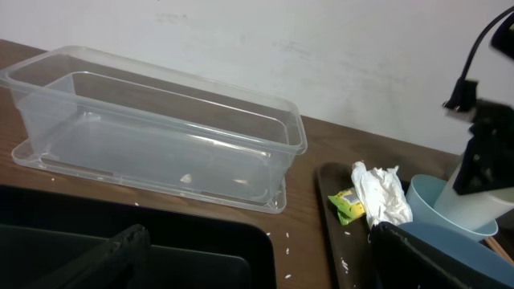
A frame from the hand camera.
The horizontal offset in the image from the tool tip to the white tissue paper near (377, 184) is 17 cm right.
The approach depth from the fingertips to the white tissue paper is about 24 cm.
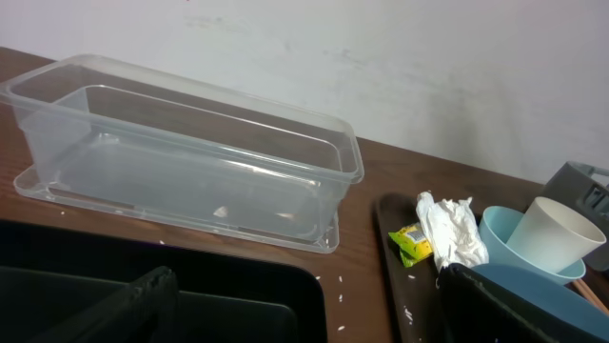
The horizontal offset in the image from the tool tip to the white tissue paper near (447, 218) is 17 cm right.
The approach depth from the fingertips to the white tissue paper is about 24 cm.
